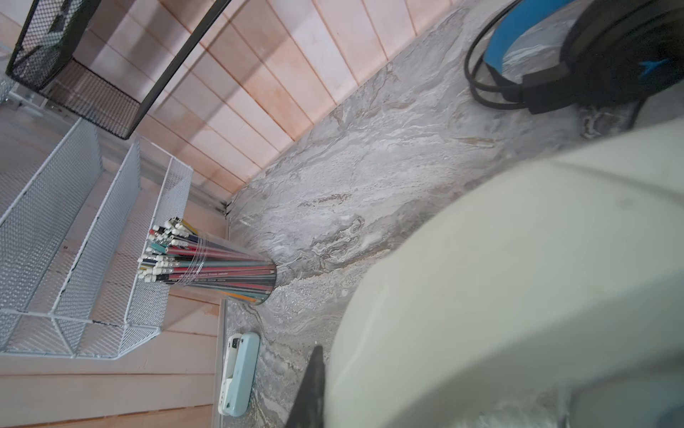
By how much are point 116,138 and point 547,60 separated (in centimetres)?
76.7

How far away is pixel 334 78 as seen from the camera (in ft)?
1.754

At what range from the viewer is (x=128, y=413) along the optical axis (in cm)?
36.7

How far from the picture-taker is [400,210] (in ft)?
1.130

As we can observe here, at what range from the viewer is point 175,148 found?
0.573m

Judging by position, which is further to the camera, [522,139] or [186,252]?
[186,252]

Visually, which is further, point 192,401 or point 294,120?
point 294,120

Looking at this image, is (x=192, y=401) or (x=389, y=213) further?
(x=192, y=401)

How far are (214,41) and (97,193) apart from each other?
0.342 m

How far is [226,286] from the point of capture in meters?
0.377

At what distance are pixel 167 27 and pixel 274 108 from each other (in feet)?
0.715

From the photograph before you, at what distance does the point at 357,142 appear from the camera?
0.451 meters

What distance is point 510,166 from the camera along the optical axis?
28.3 centimetres

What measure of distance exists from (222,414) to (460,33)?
2.258 feet

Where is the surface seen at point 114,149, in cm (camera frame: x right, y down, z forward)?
(-46.2, -14.0, 50.3)

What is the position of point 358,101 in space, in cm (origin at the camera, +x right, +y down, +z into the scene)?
(4.9, -23.1, 49.8)

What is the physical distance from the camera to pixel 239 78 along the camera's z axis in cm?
49.8

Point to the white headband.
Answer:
[499, 277]
